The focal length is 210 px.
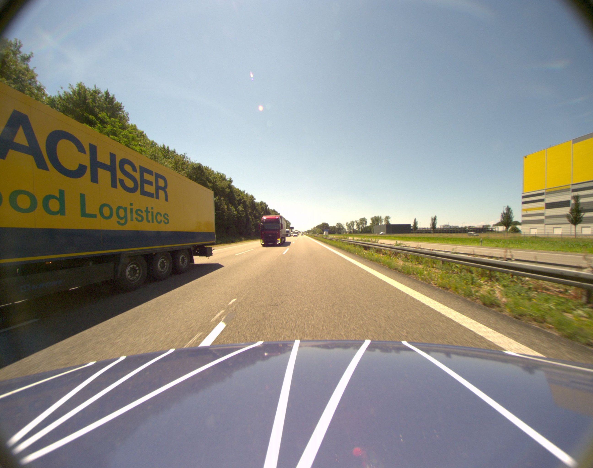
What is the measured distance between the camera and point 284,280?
7.39 m

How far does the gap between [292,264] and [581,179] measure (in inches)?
3688

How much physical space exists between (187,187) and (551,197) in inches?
3992

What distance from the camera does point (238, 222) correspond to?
53509 millimetres

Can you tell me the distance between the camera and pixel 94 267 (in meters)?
5.59

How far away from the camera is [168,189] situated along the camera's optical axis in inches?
294

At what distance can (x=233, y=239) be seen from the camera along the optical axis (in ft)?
140

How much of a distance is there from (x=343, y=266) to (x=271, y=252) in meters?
9.02

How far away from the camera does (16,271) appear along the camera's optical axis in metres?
3.37

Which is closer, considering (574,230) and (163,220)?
(163,220)

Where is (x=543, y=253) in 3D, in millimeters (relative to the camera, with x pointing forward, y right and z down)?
(18039, 21318, 1447)

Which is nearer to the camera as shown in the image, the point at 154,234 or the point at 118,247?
the point at 118,247

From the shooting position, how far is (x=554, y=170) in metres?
64.1

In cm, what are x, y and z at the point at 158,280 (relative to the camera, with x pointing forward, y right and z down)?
(699, -466, 147)

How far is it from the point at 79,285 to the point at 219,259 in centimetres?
985

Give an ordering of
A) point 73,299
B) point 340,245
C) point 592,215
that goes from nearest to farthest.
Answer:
1. point 73,299
2. point 340,245
3. point 592,215

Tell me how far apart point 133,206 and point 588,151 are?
10018 cm

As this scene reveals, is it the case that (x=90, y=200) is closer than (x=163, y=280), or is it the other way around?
(x=90, y=200)

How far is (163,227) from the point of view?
7136mm

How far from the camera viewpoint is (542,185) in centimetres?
6738

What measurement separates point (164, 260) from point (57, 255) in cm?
343

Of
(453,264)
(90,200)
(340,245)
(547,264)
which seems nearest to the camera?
(90,200)

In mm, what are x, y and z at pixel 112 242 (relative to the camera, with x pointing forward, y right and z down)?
(5181, -4595, 144)
